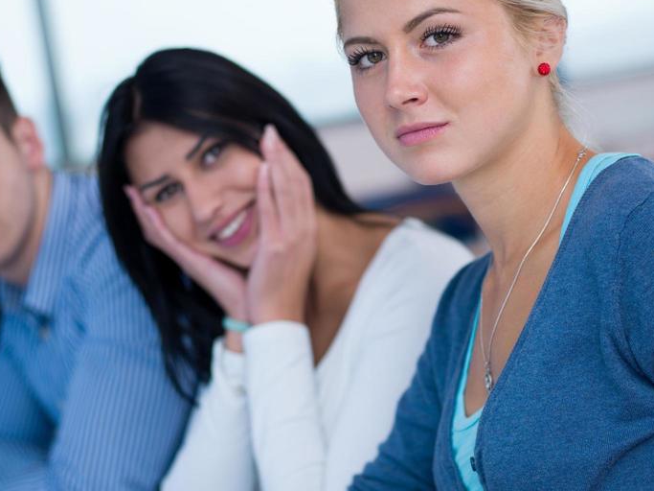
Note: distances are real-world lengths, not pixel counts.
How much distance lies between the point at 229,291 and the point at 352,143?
16.3 ft

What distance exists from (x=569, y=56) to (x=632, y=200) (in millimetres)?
6033

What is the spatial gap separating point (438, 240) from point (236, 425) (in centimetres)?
37

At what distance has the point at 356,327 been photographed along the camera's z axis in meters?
1.74

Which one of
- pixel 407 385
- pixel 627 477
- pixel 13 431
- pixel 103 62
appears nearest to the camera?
pixel 627 477

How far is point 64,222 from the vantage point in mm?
2217

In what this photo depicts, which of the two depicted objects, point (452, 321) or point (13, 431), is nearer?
point (452, 321)

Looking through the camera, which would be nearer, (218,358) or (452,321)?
(452,321)

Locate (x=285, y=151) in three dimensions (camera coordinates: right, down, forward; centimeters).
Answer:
(-6, -13, 188)

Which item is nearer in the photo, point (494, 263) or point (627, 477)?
point (627, 477)

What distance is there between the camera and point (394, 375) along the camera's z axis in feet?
5.49

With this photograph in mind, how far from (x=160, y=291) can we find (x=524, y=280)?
0.78m

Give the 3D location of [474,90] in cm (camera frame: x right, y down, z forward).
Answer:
(14, -14, 127)

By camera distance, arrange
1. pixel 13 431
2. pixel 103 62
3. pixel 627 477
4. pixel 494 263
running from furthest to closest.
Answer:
pixel 103 62, pixel 13 431, pixel 494 263, pixel 627 477

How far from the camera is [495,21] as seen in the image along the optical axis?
1281mm

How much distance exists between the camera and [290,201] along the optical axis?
6.10ft

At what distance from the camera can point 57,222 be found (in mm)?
2215

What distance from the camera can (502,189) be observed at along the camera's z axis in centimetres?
133

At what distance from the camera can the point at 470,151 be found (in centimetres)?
129

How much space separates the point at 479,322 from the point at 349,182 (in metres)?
5.43

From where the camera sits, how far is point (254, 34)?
22.2 feet

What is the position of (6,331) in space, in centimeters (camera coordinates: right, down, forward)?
(-56, 15, 234)

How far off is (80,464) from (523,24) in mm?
932
